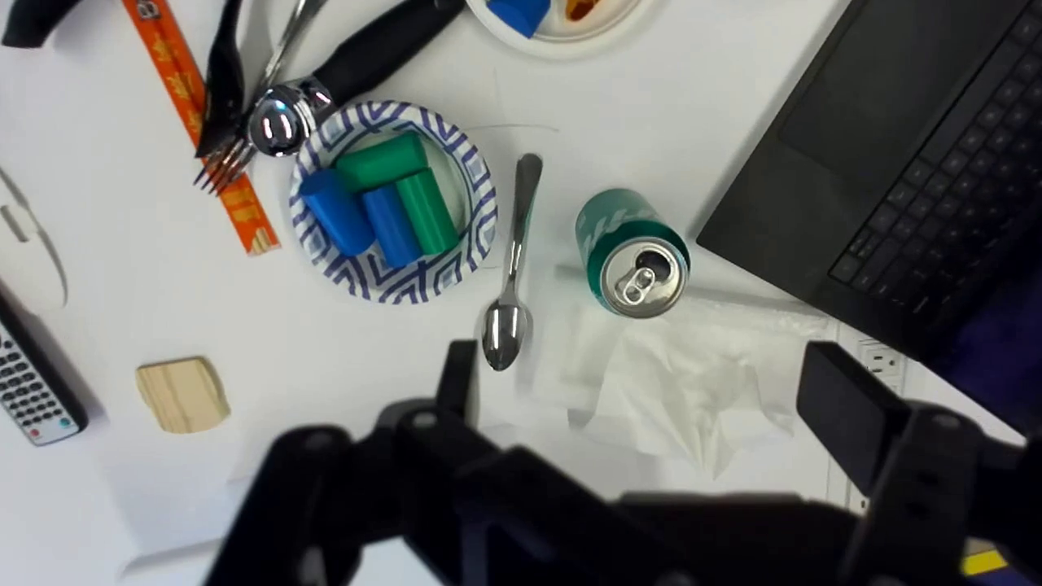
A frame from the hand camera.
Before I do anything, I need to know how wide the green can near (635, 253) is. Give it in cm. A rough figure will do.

The green can near (635, 253): about 6 cm.

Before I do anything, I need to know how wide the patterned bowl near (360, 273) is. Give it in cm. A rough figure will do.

The patterned bowl near (360, 273): about 15 cm.

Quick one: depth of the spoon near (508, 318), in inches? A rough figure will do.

The depth is 20 in.

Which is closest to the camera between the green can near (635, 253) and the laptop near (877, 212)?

Pretty sure it's the green can.

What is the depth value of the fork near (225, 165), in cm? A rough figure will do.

About 46 cm.

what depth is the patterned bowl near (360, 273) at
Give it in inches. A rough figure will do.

It's 18 in away.

